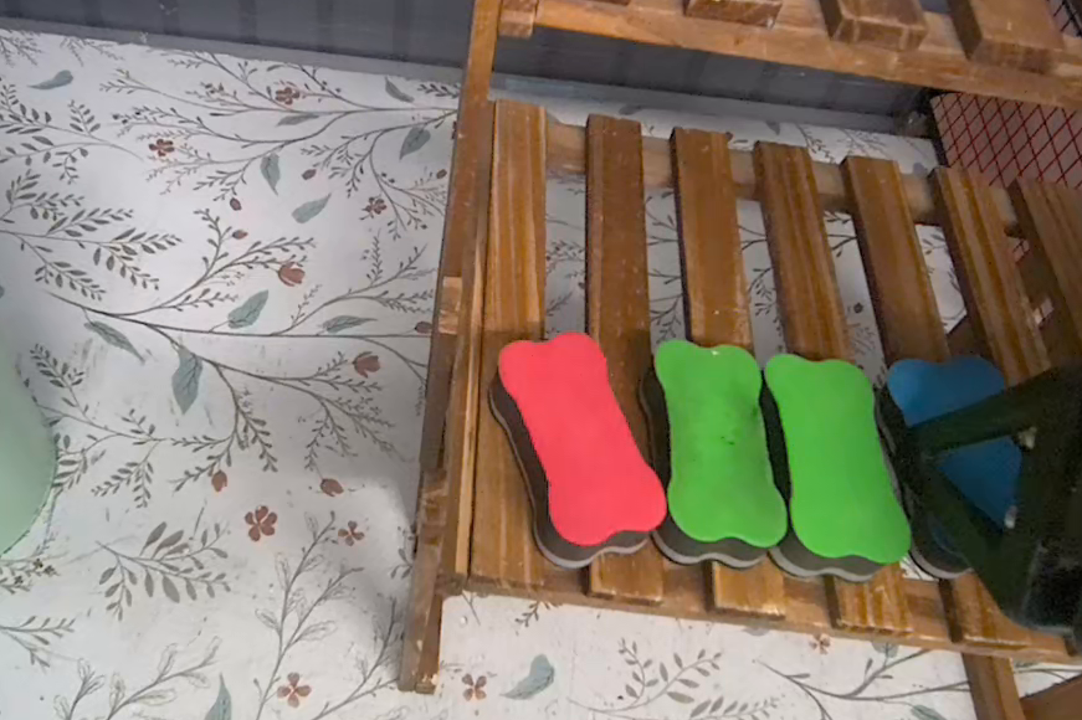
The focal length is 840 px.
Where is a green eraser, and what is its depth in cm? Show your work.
Pixel: (849, 529)
Opposite edges: (832, 360), (843, 576)
Span in the image = √((843 - 832)² + (576 - 360)²) = 216 px
Actual span ≈ 7.1 cm
Distance = focal length × actual span / span in the image = 840 × 7.1 / 216 = 27.6 cm
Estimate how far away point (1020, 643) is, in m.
0.273
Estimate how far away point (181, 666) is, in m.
0.381
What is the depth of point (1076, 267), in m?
0.358
